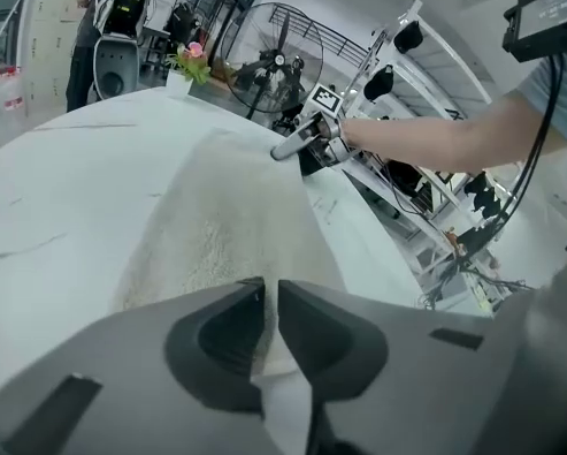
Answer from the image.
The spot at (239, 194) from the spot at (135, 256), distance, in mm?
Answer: 131 mm.
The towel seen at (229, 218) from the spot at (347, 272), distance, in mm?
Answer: 171 mm.
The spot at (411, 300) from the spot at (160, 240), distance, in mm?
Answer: 369 mm.
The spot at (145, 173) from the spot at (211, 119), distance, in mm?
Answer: 289 mm.
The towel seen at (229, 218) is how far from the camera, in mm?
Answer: 161 mm.
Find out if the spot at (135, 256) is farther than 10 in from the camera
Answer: No.
